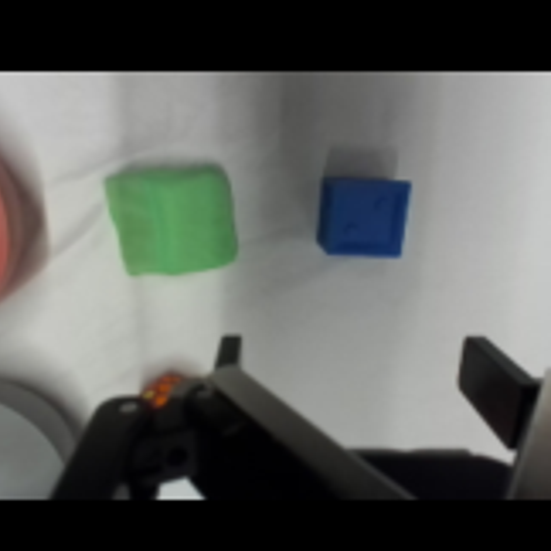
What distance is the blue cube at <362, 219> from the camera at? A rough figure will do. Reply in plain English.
It's about 30 cm away.
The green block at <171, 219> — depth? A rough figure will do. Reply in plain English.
Approximately 30 cm.
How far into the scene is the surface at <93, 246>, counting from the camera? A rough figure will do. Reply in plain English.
The camera is 34 cm from the surface at <93, 246>.
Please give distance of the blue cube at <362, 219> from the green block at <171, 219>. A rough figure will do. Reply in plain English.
Close to 14 cm.
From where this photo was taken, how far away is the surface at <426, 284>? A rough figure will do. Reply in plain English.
I'd say 36 cm.
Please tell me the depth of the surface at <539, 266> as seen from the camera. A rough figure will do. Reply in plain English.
That's 36 cm.
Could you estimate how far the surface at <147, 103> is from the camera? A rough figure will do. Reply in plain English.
About 32 cm from the camera.
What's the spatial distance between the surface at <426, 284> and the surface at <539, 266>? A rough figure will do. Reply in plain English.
Roughly 10 cm.
